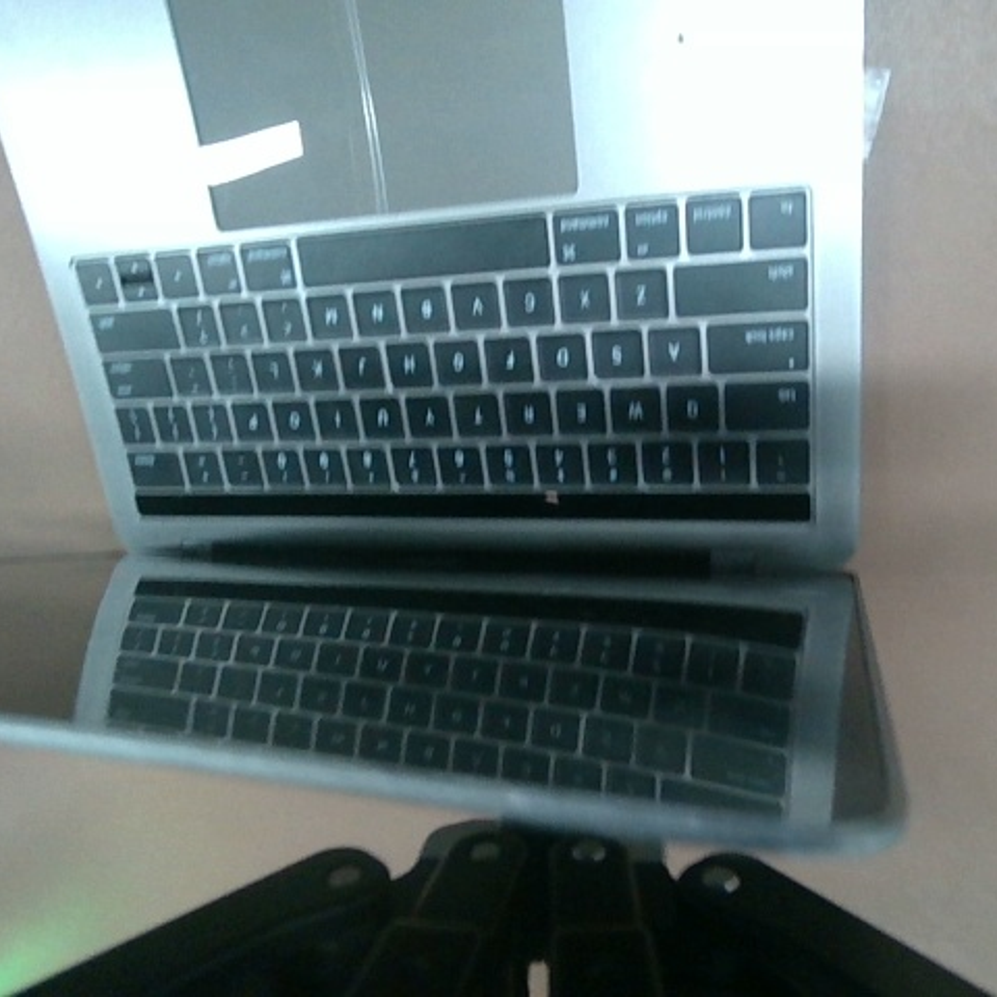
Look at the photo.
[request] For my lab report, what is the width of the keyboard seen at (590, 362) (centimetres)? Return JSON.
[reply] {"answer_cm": 10.1}
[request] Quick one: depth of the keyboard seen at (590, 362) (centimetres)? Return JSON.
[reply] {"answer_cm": 26.6}
